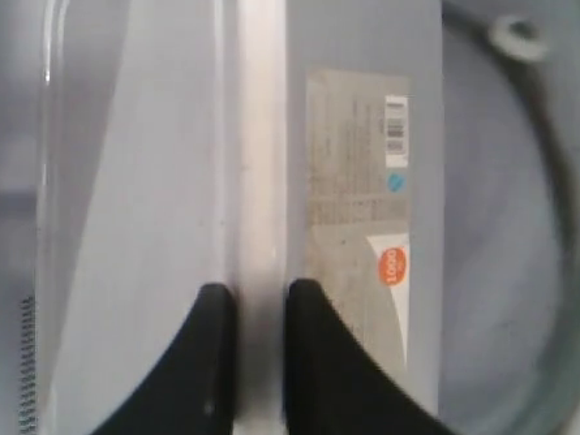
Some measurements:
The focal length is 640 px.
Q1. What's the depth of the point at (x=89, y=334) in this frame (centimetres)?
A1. 20.0 cm

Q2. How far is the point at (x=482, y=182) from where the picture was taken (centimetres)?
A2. 17.6 cm

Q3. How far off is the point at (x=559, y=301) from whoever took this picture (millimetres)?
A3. 161 mm

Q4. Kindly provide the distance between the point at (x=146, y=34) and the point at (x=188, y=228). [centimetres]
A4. 5.4 cm

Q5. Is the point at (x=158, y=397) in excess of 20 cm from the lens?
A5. no

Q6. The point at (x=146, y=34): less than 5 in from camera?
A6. no

